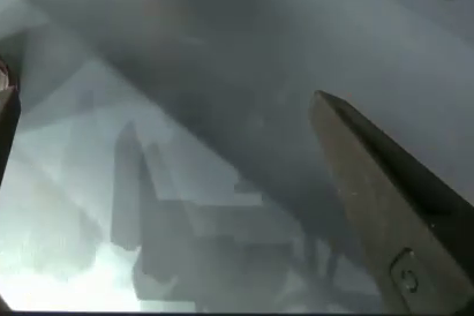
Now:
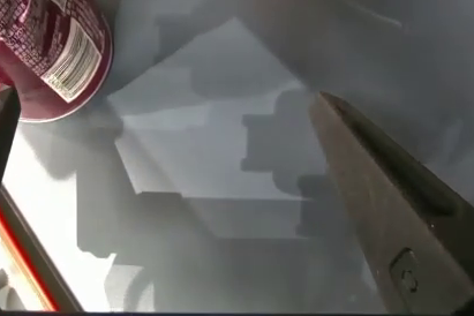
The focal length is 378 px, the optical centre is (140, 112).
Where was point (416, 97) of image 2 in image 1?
[233, 94]
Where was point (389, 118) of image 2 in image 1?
[215, 111]
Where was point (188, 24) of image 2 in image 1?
[67, 65]
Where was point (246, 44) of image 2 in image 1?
[110, 73]
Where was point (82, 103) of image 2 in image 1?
out of view
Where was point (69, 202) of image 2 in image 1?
out of view
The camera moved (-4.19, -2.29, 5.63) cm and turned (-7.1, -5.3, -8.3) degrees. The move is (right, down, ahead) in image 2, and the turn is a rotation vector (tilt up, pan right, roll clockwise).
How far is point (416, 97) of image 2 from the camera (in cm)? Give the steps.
Match in image 1: (233, 94)
Lens distortion: small
Corrected for the turn = (233, 94) rotated by (7.1, 5.3, 8.3) degrees = (277, 62)
Disparity in x = 277 − 416 = -139 px
Pixels from centre = 277 − 140 = 137 px
Depth = (focal length × move right − pixels from centre × move ahead) / disparity = (378 × (-4.19) − 137 × 5.63) / (-139) = (-1583.82 − 771.31) / (-139) = -2355.13 / (-139) = 16.9 cm
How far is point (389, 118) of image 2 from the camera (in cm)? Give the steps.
Match in image 1: (215, 111)
Lens distortion: small
Corrected for the turn = (215, 111) rotated by (7.1, 5.3, 8.3) degrees = (255, 77)
Disparity in x = 255 − 389 = -134 px
Pixels from centre = 255 − 140 = 115 px
Depth = (focal length × move right − pixels from centre × move ahead) / disparity = (378 × (-4.19) − 115 × 5.63) / (-134) = (-1583.82 − 647.45) / (-134) = -2231.27 / (-134) = 16.7 cm
